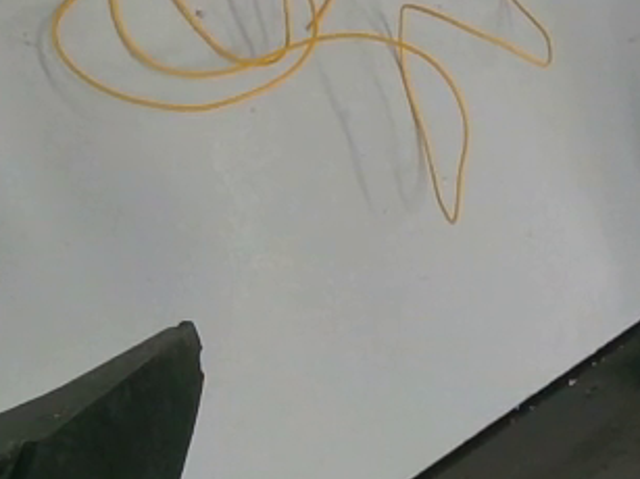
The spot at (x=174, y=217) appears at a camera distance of 0.36 meters.
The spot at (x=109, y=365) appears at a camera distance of 0.13 meters.
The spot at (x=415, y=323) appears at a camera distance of 0.42 meters.
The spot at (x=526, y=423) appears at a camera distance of 0.45 meters.
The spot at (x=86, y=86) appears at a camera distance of 0.35 meters.
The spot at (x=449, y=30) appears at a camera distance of 0.42 meters.
